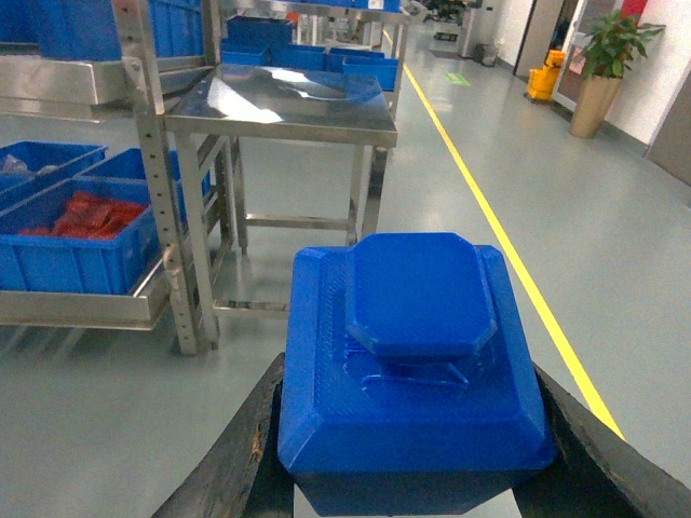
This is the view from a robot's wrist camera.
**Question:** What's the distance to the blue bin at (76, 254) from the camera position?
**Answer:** 1.011 m.

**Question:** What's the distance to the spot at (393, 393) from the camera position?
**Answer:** 0.068 m.

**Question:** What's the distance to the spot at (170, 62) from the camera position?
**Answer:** 1.159 m.

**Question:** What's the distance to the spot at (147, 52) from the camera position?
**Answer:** 0.886 m.

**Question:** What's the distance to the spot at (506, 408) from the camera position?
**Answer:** 0.069 m.

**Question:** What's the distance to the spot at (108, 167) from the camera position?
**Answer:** 1.626 m.

